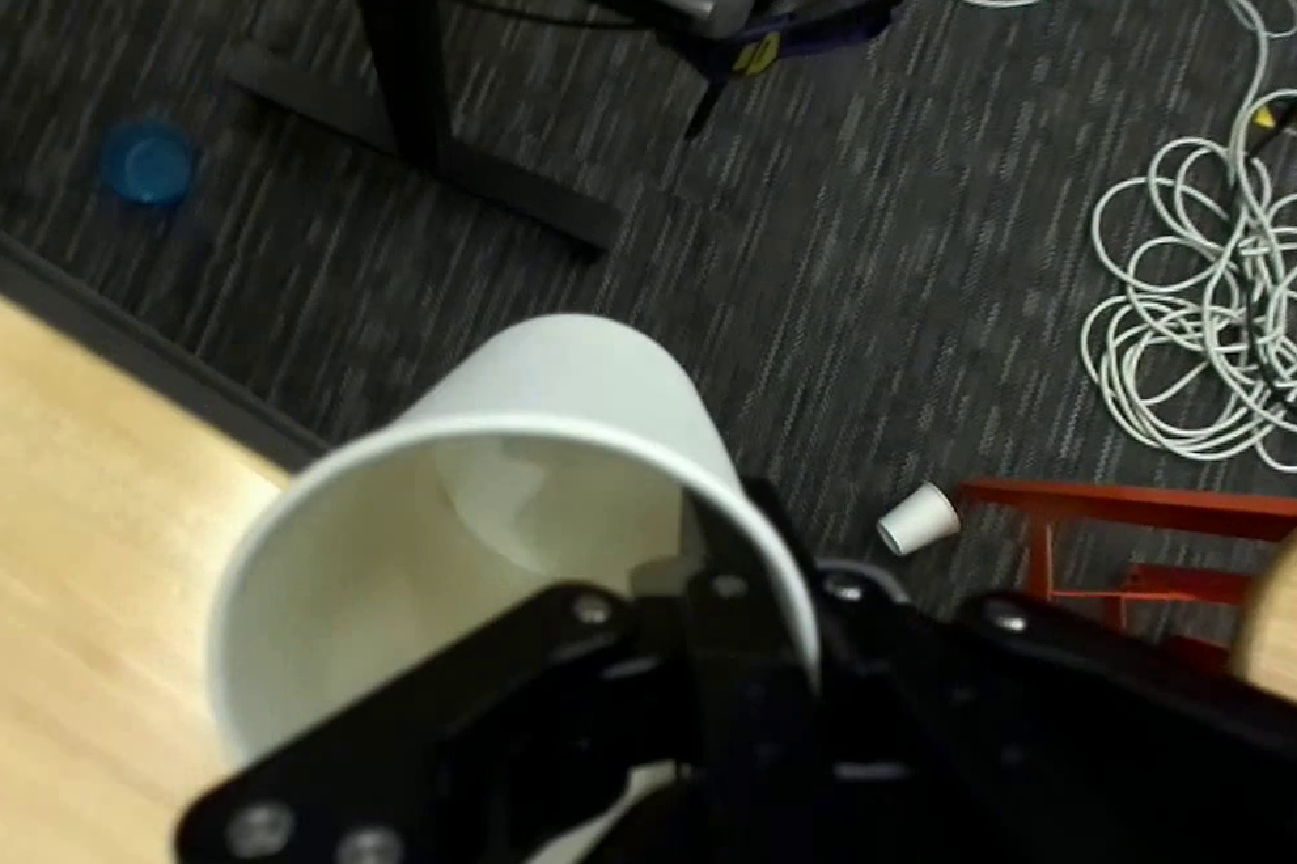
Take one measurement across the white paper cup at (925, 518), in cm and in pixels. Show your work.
Actual size ≈ 10.7 cm
Edge pixels: (890, 547), (947, 501)
Size in the image = √((947 − 890)² + (547 − 501)²) = 73 px
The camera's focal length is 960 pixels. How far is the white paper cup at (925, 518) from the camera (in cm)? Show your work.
Depth = focal length × actual size / size in the image = 960 × 10.7 / 73 = 140.7 cm
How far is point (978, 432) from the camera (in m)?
1.483
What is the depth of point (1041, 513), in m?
1.264
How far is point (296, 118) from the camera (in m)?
1.389
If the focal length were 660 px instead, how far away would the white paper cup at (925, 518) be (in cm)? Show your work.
Depth = focal length × actual size / size in the image = 660 × 10.7 / 73 = 96.7 cm
